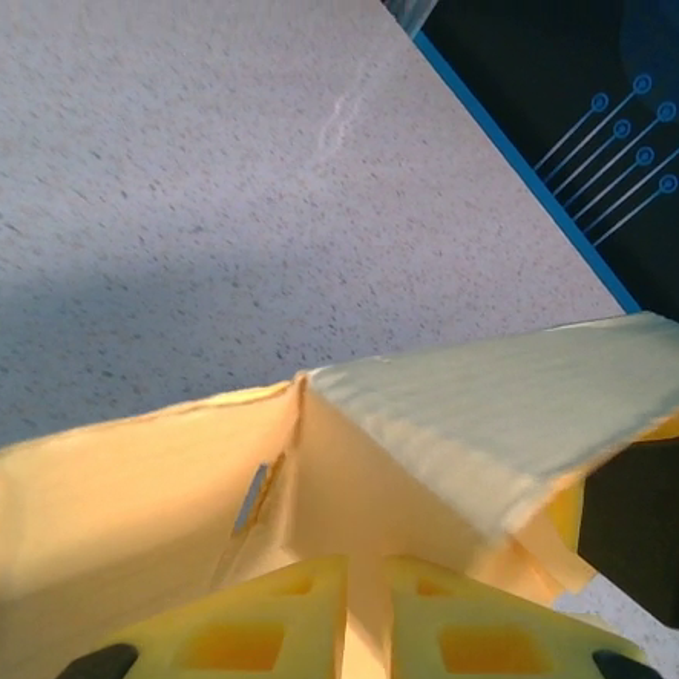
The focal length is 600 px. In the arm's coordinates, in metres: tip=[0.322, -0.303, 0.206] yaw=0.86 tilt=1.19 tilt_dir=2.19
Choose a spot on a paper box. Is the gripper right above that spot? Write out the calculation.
Paper box: pixel (451, 455)
Where the gripper would land: (365, 586)
Gap right in the image ≈ -0.001 m
Gap up in the image ≈ 0.011 m
Image right, in the arm's axes = (cos(yaw), sin(yaw)) = (cos(0.86), sin(0.86)) = (0.652, 0.758)
Image up, in the arm's axes = (-sin(yaw), cos(yaw)) = (-0.758, 0.652)
Move = gap right · image right + gap up · image up = -0.001 · (0.652, 0.758) + 0.011 · (-0.758, 0.652) = (-0.009, 0.006) m
New position = tip + move = (0.322, -0.303) + (-0.009, 0.006) = (0.313, -0.297) m
Distance to move = √((-0.009)² + 0.006²) = 0.011 m
Lined up (within 0.02 m)? 0.011 < 0.02, so yes
